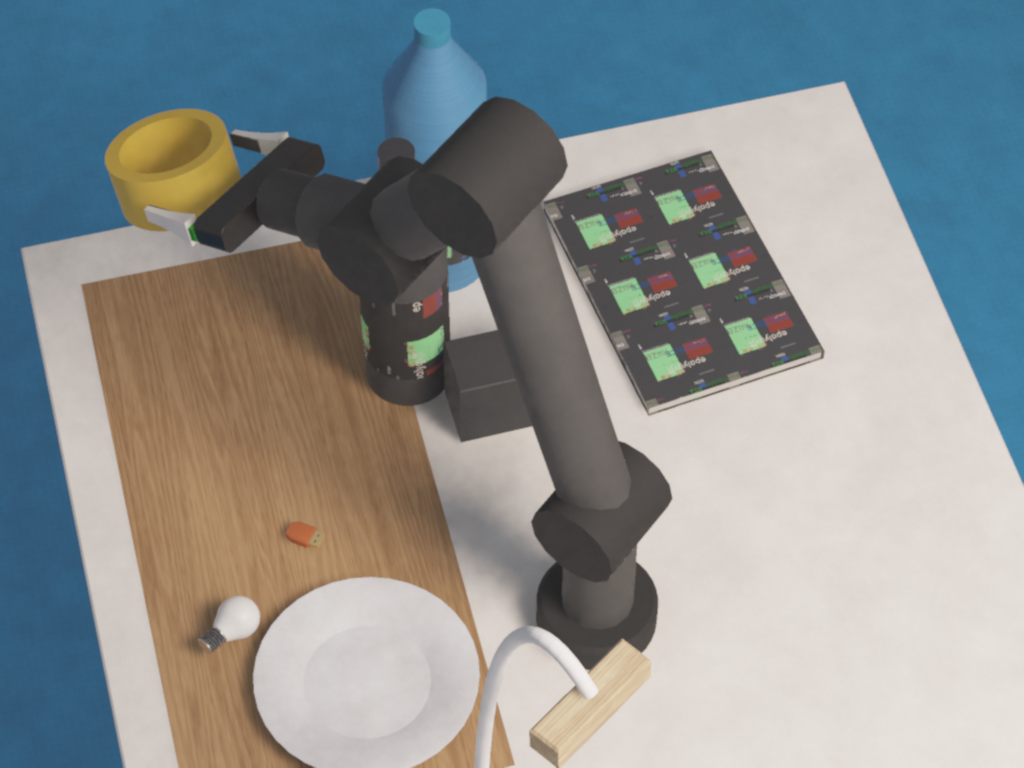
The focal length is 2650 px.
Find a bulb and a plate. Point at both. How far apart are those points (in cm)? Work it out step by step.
Bulb: at (231, 623), depth ~ 216.7 cm
Plate: at (366, 675), depth ~ 216.8 cm
Offset across the image ~ 11.8 cm
Depth offset = 216.8 - 216.7 = 0.1 cm
Distance = sqrt(offset across the image**2 + depth offset**2) = sqrt(11.8**2 + 0.1**2) = 11.8 cm
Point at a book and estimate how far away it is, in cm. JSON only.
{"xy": [682, 282], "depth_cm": 238.9}
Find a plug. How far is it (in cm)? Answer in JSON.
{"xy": [304, 535], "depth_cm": 223.8}
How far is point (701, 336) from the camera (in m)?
2.35
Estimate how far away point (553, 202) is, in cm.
244.1
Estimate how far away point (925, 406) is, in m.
2.33
